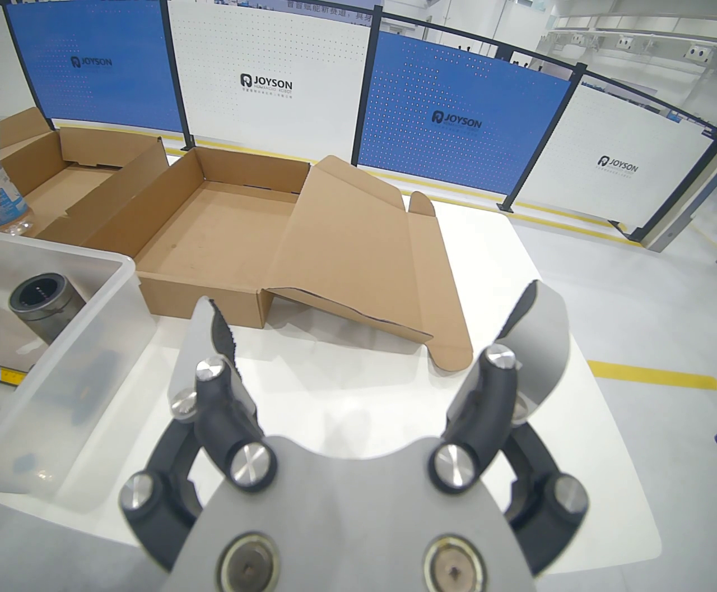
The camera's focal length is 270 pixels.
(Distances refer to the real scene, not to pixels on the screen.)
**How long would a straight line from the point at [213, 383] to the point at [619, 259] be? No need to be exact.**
3.0 m

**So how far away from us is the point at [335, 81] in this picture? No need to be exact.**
1.9 m

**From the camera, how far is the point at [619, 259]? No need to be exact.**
2.1 m

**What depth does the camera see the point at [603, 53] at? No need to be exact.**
2.1 m

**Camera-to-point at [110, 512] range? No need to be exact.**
0.2 m

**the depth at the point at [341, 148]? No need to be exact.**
2.3 m

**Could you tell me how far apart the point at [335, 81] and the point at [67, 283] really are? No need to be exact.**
2.3 m

